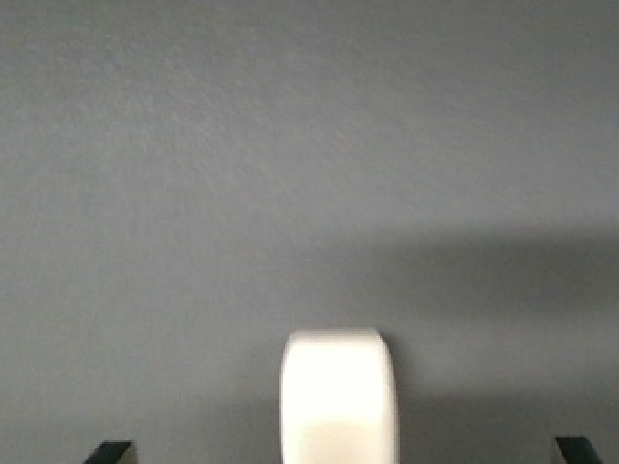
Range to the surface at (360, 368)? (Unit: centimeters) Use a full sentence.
From the viewpoint of this photo, the surface at (360, 368) is 23.3 centimetres away.
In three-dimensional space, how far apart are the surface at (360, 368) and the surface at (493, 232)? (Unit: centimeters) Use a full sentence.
Measured in 3D, the distance from the surface at (360, 368) to the surface at (493, 232) is 6.8 centimetres.
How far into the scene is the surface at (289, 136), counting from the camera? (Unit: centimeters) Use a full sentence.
The surface at (289, 136) sits 25.5 centimetres from the camera.
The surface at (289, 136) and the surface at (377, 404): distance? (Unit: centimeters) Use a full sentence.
The segment joining the surface at (289, 136) and the surface at (377, 404) has a length of 9.8 centimetres.
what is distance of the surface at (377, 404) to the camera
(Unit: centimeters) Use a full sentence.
In this image, the depth of the surface at (377, 404) is roughly 22.7 centimetres.
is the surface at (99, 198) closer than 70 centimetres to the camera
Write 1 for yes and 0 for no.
1
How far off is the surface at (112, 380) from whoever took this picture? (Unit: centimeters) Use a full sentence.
The surface at (112, 380) sits 27.1 centimetres from the camera.
